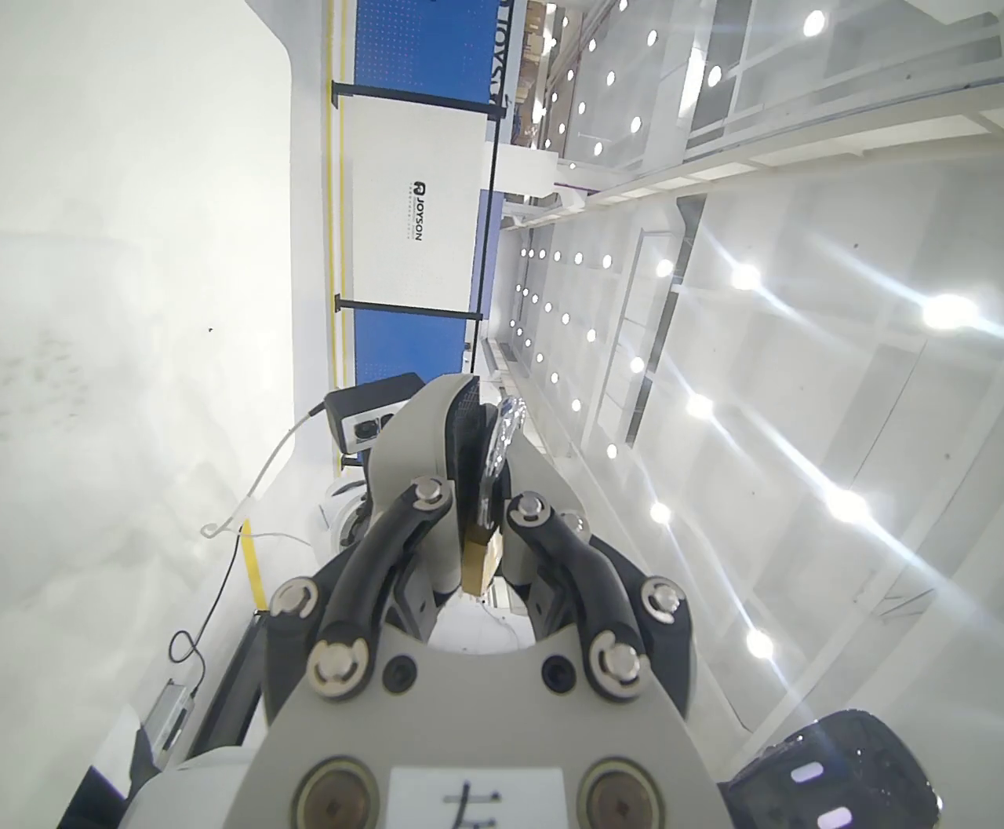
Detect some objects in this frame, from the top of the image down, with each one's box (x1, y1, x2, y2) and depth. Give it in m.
blue barrier panel: [354, 0, 499, 102], 2.405 m
white barrier panel: [340, 97, 487, 311], 2.679 m
blue barrier panel: [352, 309, 466, 384], 3.195 m

